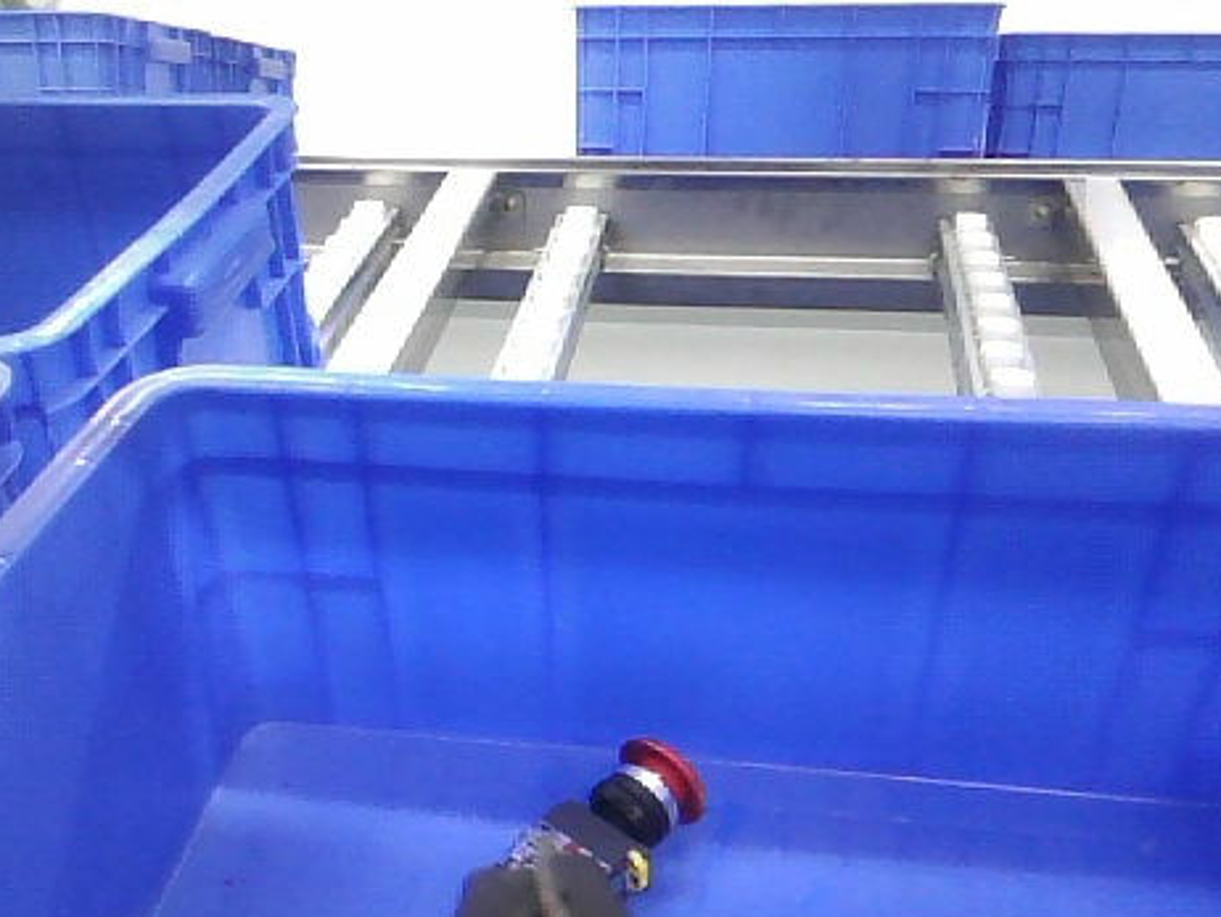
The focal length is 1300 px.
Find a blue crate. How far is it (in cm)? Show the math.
Pixel: (857, 80)
Endpoints: (580, 80), (989, 80)
Apparent span = 989 − 580 = 409 px
Real span ≈ 41.8 cm
Depth = focal length × real span / apparent span = 1300 × 41.8 / 409 = 132.9 cm
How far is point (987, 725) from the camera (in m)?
0.481
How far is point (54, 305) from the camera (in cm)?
82.1
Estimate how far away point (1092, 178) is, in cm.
101.6
